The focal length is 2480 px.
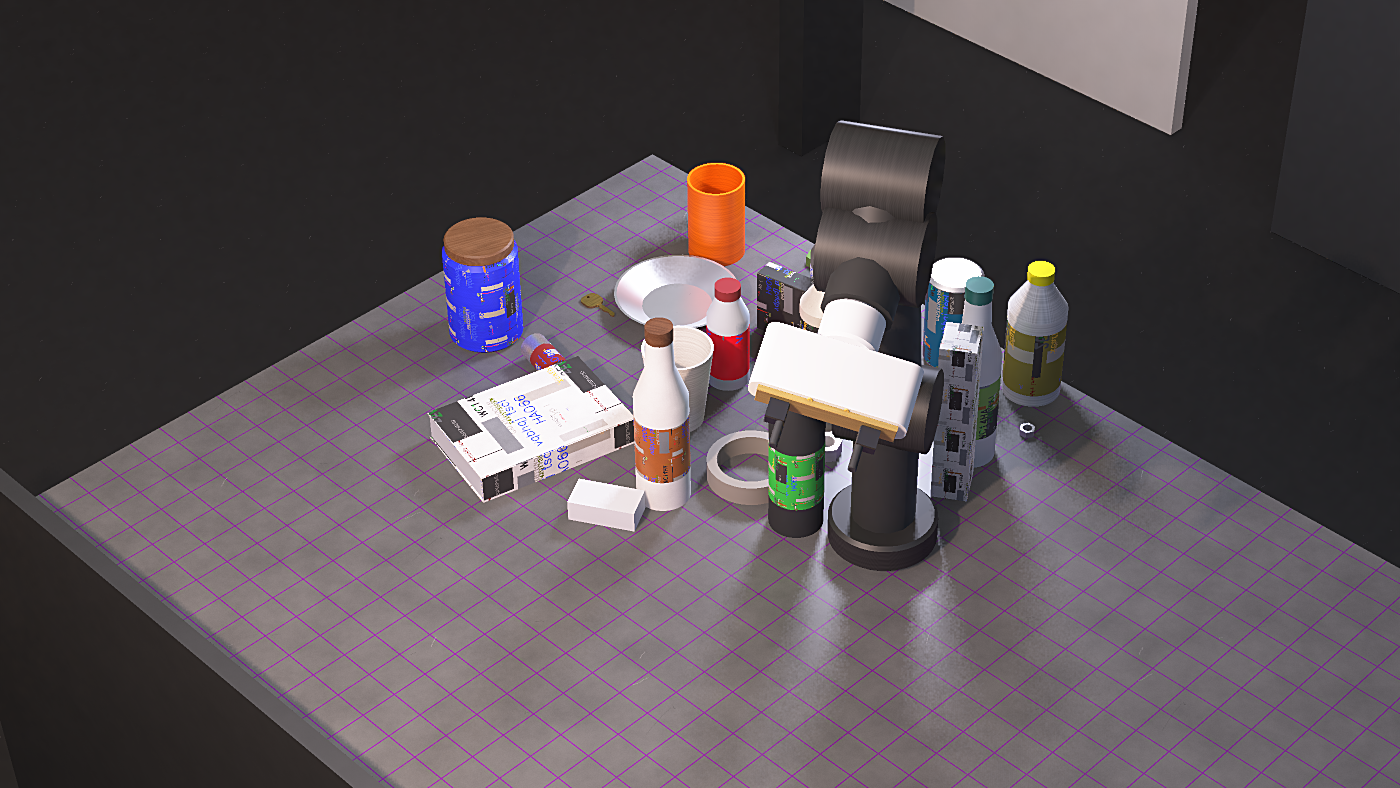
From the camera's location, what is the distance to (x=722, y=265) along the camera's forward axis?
3054mm

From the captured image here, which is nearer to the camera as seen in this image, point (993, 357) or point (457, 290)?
point (993, 357)

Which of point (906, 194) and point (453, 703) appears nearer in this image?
point (906, 194)

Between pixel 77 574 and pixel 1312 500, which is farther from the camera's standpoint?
pixel 1312 500

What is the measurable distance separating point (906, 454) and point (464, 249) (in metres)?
0.608

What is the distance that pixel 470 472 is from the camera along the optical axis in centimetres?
273.0

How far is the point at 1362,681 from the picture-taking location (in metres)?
2.492

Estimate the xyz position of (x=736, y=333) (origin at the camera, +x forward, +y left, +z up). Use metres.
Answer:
(2.816, -0.041, 0.069)

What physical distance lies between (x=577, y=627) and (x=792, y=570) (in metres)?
0.240

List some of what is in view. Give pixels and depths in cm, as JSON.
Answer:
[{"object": "bottle", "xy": [797, 477], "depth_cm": 261.5}]

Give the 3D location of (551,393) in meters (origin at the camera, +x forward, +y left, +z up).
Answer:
(2.810, 0.168, 0.001)

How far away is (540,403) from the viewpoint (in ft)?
9.175

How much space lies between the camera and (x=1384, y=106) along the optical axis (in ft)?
12.904

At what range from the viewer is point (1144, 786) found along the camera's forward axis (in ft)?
7.832

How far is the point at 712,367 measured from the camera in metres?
2.855

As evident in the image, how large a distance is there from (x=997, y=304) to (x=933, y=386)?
5.263 feet

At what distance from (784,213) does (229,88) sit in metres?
1.111

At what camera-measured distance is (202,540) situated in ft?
8.787
